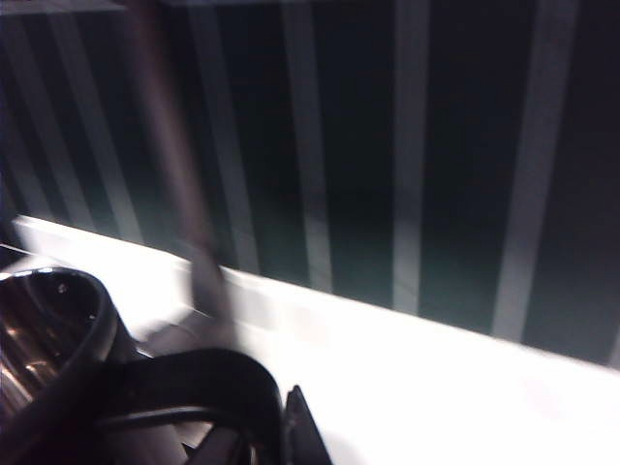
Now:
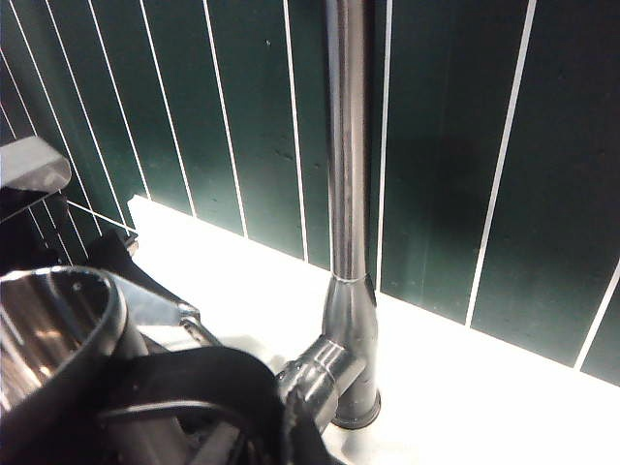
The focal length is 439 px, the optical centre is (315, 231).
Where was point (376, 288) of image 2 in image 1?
[249, 273]
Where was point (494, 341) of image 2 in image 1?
[344, 304]
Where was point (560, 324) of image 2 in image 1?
[384, 278]
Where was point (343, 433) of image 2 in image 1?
hidden
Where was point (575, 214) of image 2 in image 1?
[371, 181]
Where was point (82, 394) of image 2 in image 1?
on the gripper
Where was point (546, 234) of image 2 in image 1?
[357, 201]
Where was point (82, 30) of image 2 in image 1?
out of view
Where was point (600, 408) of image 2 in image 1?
[425, 347]
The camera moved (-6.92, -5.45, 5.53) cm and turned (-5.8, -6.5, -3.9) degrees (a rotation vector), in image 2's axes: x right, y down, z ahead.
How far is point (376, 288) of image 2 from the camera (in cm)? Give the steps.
Match in image 1: (249, 273)
Lens distortion: small
With the camera's turn undone = (249, 273) rotated by (5.8, 6.5, 3.9) degrees = (298, 225)
Shift in x = 298 - 376 = -78 px
Pixels from centre = 298 - 315 = -17 px
Depth = (focal length × move right - pixels from centre × move ahead) / shift = (439 × (-6.92) - (-17) × 5.53) / (-78) = (-3037.88 - (-94.01)) / (-78) = -2943.87 / (-78) = 37.7 cm
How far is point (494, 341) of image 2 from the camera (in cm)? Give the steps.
Match in image 1: (344, 304)
Lens distortion: small
With the camera's turn undone = (344, 304) rotated by (5.8, 6.5, 3.9) degrees = (390, 263)
Shift in x = 390 - 494 = -104 px
Pixels from centre = 390 - 315 = 75 px
Depth = (focal length × move right - pixels from centre × move ahead) / shift = (439 × (-6.92) - 75 × 5.53) / (-104) = (-3037.88 - 414.75) / (-104) = -3452.63 / (-104) = 33.2 cm
